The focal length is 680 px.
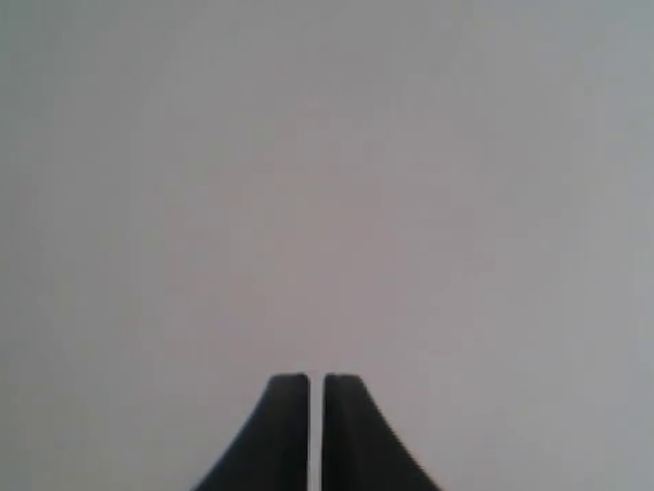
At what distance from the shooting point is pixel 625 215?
0.459 m

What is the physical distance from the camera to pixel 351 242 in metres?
0.483

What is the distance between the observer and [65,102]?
18.61 inches

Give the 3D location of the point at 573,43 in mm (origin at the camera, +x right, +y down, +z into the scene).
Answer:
(155, -128, 435)

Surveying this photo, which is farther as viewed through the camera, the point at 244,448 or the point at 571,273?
the point at 571,273

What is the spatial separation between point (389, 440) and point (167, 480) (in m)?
0.498

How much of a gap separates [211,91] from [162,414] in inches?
9.88

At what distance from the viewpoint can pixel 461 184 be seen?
18.27 inches

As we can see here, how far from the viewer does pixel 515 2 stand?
43.1 centimetres

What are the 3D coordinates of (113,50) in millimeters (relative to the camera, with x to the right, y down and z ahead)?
(-145, -132, 460)

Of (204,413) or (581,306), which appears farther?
(204,413)

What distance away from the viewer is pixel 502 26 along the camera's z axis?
1.428ft

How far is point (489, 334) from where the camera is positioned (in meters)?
0.492

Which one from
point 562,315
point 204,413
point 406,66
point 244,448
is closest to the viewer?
point 244,448

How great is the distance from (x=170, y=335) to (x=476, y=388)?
23.2 cm

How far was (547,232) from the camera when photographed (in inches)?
18.43

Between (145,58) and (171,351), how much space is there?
214 mm

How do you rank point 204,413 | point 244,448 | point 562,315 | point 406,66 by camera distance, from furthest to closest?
point 204,413
point 562,315
point 406,66
point 244,448

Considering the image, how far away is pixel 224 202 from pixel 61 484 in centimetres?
27.4

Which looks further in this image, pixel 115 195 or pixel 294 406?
pixel 115 195

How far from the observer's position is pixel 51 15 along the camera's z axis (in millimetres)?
458

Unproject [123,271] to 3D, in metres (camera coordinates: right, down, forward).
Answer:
(-0.151, 0.019, 0.502)
